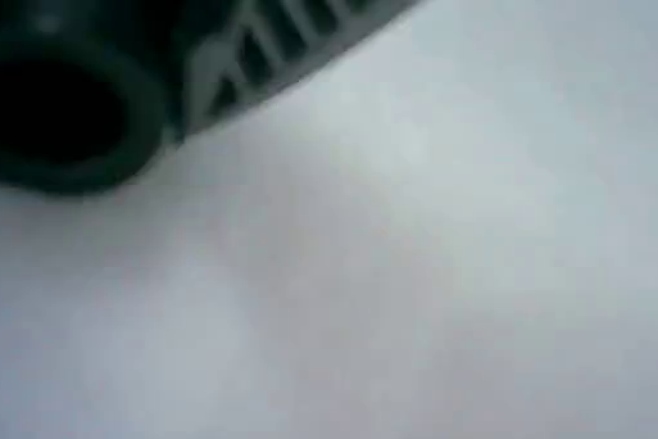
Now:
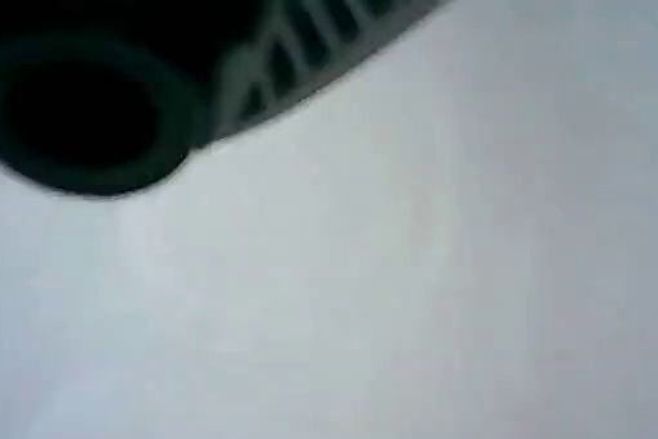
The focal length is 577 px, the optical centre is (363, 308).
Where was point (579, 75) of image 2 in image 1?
out of view
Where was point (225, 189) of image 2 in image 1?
[263, 273]
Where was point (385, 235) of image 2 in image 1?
[526, 353]
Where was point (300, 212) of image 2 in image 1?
[391, 314]
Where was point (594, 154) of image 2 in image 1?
out of view
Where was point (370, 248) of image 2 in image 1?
[495, 366]
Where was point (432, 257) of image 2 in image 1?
[593, 384]
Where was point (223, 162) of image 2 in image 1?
[263, 234]
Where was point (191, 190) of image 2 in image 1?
[202, 270]
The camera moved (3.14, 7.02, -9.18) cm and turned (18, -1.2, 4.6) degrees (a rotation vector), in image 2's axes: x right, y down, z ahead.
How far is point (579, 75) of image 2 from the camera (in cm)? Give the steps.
Match in image 1: out of view, so can't triangulate
Depth: about 18.4 cm
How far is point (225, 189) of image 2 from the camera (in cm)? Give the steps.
Match in image 1: (263, 273)
Lens distortion: small
With the camera's turn undone = (263, 273) rotated by (-18, 1.2, -4.6) degrees = (277, 465)
Parallax in y = 465 - 189 = 276 px
Pixels from centre = 465 - 308 = 157 px
Depth = (focal length * move down - pixels from centre * move ahead) / parallax = (577 * 7.02 - 157 * (-9.18)) / 276 = (4050.54 - (-1441.26)) / 276 = 5491.8 / 276 = 19.9 cm
